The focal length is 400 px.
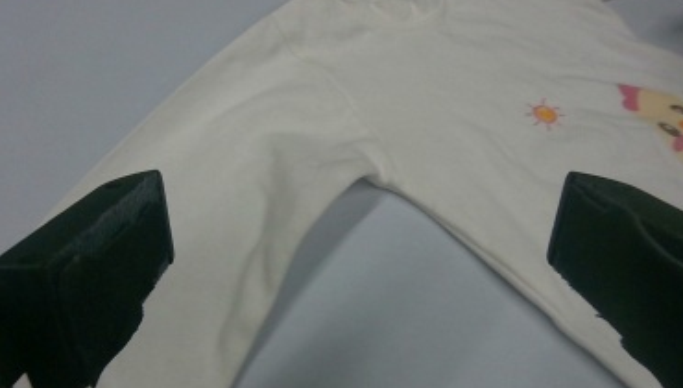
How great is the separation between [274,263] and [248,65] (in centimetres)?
13.0

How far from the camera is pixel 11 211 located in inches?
6.32

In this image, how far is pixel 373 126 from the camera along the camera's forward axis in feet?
0.70

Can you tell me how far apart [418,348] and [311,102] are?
0.14 metres

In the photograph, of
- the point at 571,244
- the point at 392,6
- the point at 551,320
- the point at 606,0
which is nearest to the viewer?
the point at 571,244

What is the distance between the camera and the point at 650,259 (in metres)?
0.07

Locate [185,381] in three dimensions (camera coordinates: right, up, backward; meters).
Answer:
(-0.054, -0.064, -0.134)

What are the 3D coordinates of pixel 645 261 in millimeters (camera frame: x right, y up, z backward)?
(51, -11, -68)

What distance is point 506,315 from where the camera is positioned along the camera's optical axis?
16.8cm

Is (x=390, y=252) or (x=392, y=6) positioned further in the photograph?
(x=392, y=6)

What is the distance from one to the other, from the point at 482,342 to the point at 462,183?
79 mm

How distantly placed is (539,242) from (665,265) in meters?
0.13

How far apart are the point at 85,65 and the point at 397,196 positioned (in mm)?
185

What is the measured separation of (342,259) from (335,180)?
0.140ft

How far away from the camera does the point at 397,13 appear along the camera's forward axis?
0.28 metres

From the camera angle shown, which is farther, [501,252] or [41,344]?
[501,252]

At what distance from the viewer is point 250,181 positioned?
0.19m

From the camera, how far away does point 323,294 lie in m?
0.16

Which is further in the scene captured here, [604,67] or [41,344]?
[604,67]

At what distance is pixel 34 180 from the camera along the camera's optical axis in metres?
0.17

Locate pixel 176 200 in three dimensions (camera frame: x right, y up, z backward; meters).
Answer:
(-0.074, -0.003, -0.177)

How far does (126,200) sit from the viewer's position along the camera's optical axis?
72mm

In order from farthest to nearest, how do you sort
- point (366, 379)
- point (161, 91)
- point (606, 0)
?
point (606, 0)
point (161, 91)
point (366, 379)
